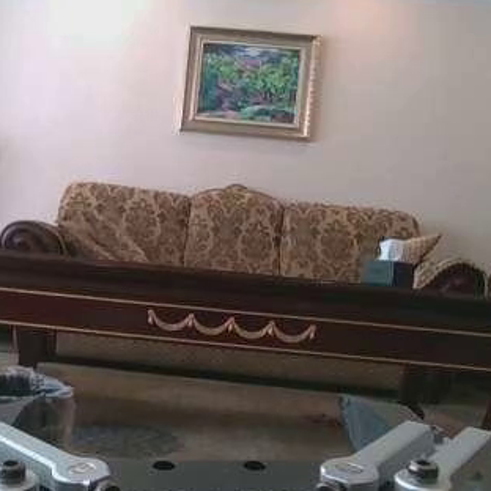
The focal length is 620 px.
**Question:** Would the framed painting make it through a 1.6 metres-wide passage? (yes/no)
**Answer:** Yes

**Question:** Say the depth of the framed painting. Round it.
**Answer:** Approximately 3.7 metres

